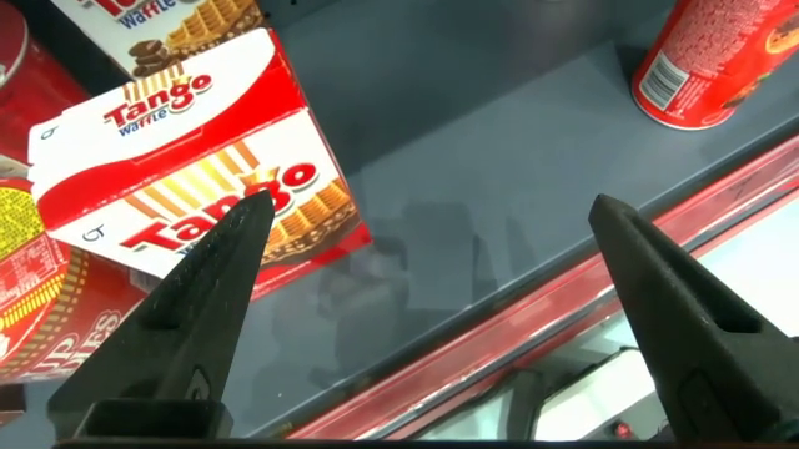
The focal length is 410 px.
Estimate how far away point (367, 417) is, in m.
0.249
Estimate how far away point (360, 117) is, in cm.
30.9
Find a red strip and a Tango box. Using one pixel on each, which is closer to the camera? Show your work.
Red strip: pixel (539, 309), depth ≈ 25.8 cm
Tango box: pixel (187, 162), depth ≈ 14.0 cm
Comparison: 14.0 < 25.8
Closer: Tango box
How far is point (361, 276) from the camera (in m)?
0.262
